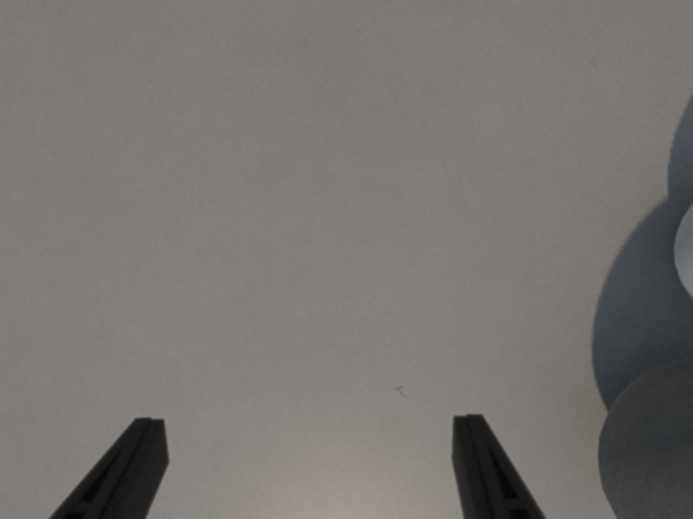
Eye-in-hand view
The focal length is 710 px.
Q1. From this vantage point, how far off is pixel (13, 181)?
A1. About 7.9 inches

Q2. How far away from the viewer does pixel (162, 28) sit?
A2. About 7.3 inches

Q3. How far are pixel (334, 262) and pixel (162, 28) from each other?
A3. About 3.1 inches

